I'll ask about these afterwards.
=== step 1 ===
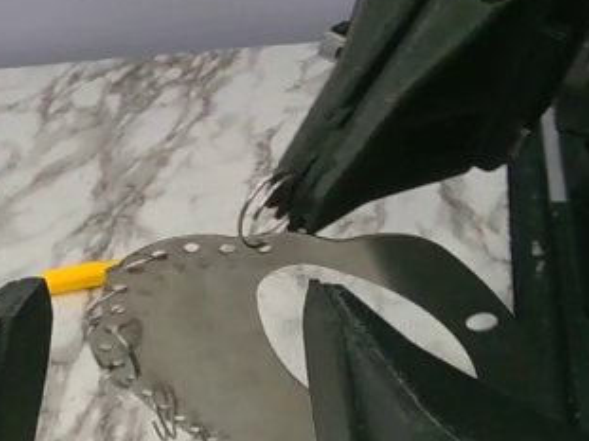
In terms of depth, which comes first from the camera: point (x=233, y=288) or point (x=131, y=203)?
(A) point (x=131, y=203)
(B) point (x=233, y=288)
(B)
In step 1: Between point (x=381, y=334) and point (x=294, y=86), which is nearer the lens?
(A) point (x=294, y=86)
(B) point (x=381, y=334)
(B)
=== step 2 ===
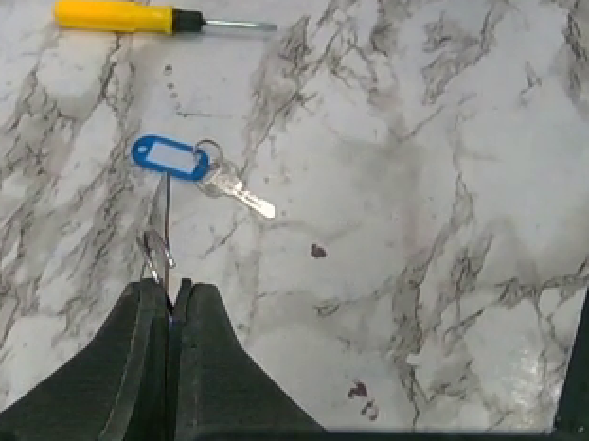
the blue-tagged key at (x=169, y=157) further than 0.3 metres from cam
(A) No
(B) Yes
(B)
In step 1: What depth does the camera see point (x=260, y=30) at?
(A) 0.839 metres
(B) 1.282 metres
(A)
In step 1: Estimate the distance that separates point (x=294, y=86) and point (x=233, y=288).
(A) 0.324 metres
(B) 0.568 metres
(B)
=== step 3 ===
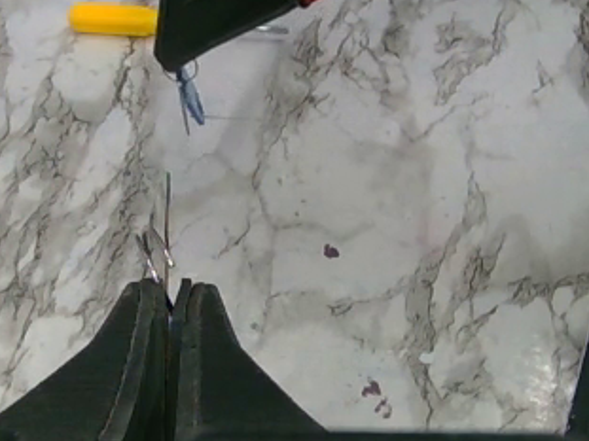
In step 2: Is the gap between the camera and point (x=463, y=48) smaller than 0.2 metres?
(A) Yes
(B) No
(B)
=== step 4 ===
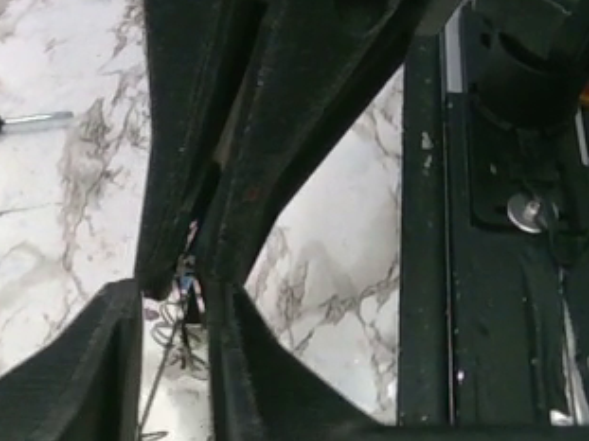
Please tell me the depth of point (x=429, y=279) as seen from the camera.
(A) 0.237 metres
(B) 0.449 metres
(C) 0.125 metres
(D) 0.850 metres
(B)
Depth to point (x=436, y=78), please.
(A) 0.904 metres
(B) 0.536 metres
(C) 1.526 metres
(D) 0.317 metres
(B)
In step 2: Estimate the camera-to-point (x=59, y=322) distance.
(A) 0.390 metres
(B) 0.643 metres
(A)
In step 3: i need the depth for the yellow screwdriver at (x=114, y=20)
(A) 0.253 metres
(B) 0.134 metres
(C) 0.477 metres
(C)
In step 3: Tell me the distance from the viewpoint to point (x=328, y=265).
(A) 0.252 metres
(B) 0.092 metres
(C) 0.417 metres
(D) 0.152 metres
(C)
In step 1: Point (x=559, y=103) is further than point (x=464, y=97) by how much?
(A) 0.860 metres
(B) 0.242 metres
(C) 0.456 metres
(B)
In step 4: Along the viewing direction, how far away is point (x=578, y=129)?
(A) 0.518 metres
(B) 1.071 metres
(A)
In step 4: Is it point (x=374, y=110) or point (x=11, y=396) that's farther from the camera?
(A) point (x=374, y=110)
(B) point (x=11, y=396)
(A)
